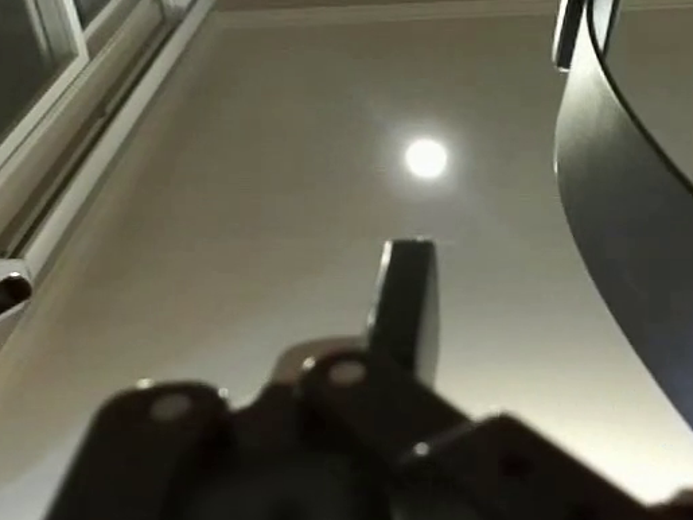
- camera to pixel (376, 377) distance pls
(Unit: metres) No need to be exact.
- Approx. 0.12 metres.
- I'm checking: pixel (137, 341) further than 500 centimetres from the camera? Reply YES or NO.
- NO.
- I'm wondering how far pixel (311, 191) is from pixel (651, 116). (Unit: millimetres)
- Approx. 1282 millimetres.
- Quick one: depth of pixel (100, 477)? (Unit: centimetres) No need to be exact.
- Approx. 10 centimetres.
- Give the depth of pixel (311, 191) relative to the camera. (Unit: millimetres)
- Approx. 3338 millimetres.
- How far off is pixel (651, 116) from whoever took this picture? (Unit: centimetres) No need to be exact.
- Approx. 351 centimetres.
